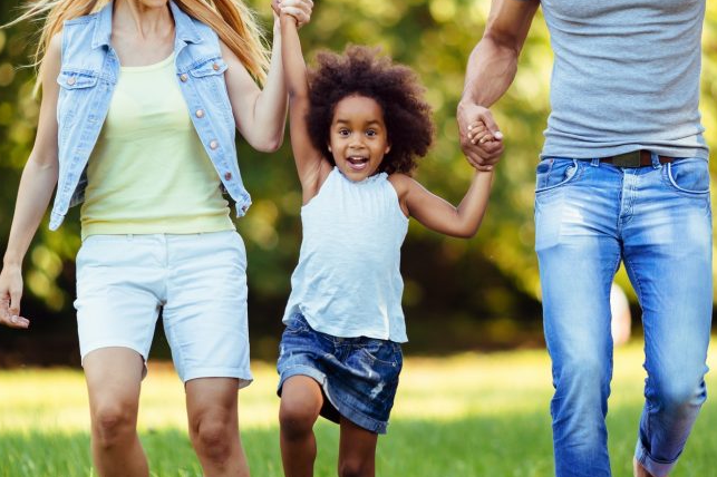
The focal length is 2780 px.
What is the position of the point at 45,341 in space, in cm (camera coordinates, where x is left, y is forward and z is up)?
(500, 4443, -165)

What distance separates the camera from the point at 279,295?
40.9 metres

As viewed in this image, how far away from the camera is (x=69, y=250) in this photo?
33.5 m

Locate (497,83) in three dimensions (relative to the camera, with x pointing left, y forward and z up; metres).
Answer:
(-0.48, 9.64, 0.54)

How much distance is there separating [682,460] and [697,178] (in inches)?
189

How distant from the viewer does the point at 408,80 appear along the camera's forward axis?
30.9 feet

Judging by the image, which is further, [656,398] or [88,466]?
[88,466]

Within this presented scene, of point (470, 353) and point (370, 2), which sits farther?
point (470, 353)

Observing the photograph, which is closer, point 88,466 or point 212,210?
point 212,210

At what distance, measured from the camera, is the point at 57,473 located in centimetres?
1203

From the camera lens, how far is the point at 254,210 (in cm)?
3595

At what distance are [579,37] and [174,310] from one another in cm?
160

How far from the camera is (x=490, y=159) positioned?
8.85 metres

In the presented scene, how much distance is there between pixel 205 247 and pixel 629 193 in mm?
1378

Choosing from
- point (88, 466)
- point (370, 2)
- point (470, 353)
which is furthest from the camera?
point (470, 353)

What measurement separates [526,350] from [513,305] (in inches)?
363

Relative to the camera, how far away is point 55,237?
33.1 metres

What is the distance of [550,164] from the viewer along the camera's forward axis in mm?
9225

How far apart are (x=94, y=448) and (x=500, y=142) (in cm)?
159

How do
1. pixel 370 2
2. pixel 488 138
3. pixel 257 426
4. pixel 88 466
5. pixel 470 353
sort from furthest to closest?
pixel 470 353, pixel 370 2, pixel 257 426, pixel 88 466, pixel 488 138

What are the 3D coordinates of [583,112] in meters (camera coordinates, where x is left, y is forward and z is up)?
(-0.73, 9.05, 0.41)

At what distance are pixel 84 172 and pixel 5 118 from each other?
24.9 m

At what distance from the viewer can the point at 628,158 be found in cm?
898
